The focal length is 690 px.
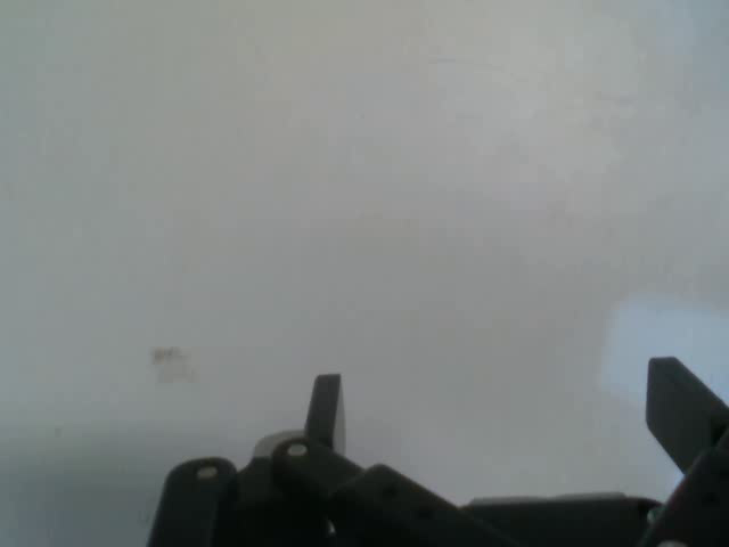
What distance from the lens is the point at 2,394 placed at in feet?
1.010
